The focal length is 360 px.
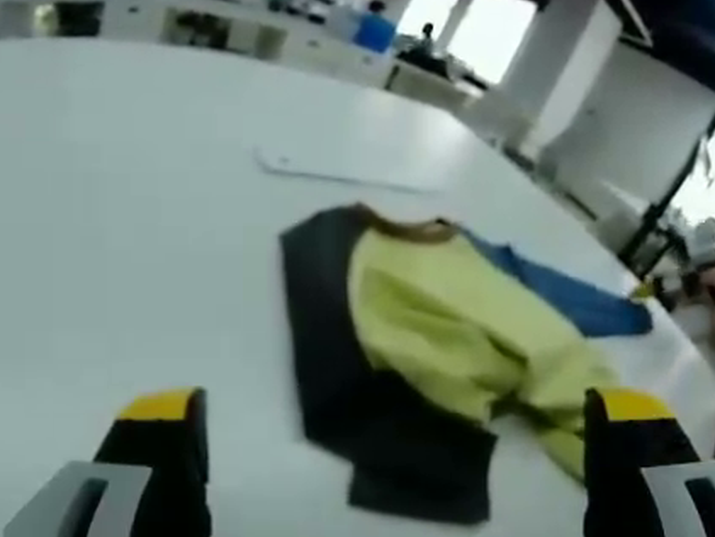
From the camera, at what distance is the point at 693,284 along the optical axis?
0.377 metres

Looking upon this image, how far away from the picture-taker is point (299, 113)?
2.008ft

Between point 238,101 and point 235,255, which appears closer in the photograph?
point 235,255

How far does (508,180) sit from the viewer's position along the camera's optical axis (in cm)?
75.2

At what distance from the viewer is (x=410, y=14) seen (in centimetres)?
529.0

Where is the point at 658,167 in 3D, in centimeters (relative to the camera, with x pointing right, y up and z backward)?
(343.5, 110.8, -294.8)

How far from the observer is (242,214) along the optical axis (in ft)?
1.064

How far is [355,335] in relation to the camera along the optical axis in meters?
0.234

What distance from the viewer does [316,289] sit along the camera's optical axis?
0.889 feet

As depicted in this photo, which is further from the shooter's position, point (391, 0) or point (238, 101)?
point (391, 0)

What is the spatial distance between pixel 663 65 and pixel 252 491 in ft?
16.862

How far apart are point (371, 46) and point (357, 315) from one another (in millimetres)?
2509

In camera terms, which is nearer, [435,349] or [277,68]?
[435,349]

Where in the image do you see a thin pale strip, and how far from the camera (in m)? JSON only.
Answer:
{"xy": [343, 169], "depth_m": 0.486}

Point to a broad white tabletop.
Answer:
(39,216)

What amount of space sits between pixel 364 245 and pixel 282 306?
0.114 metres

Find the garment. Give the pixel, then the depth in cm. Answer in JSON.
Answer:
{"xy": [430, 345], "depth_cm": 23.5}

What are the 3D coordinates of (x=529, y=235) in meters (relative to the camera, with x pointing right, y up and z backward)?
(0.284, 0.052, -0.549)

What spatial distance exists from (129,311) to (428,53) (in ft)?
9.164

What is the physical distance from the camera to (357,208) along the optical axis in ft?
1.235
